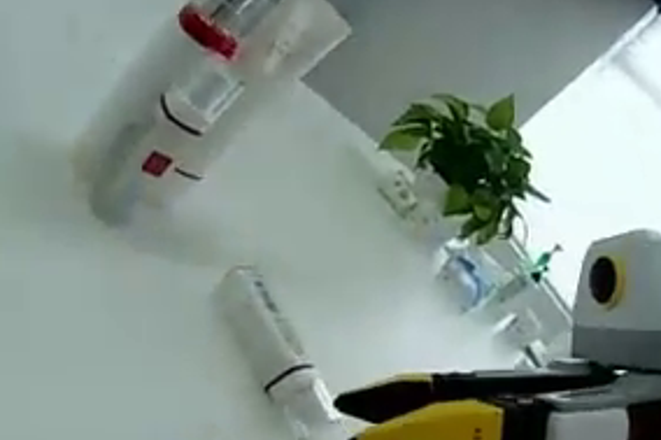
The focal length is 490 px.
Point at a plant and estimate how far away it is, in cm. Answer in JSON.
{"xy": [468, 143], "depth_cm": 102.1}
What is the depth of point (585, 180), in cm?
221.0
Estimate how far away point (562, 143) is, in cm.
230.0
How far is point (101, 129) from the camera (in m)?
0.29
